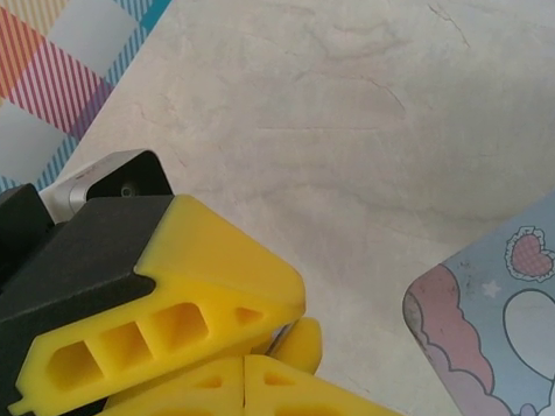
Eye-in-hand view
Prompt: Out of point (54, 276) and point (140, 64), which one is the farther away?
A) point (140, 64)
B) point (54, 276)
Response: A) point (140, 64)

Prompt: Out of point (407, 298) and point (414, 72), which one is the farther away?
A) point (414, 72)
B) point (407, 298)
Response: A) point (414, 72)

Prompt: Out of point (342, 178) and point (18, 415), which one is the farther away?
A) point (342, 178)
B) point (18, 415)
Response: A) point (342, 178)

Prompt: How far away from the viewer does point (37, 325) sit?
A) 8.1 cm
B) 2.9 cm
C) 4.1 cm
D) 5.8 cm
Response: A) 8.1 cm

Prompt: If you measured straight from point (342, 178) to point (54, 276) with a ruler, what would you get?
A) 39.4 cm
B) 24.3 cm
Response: B) 24.3 cm

Prompt: How far does point (37, 325) sit from point (414, 72)?
A) 29.1 cm
B) 56.0 cm
C) 206.2 cm
D) 107.4 cm
Response: A) 29.1 cm

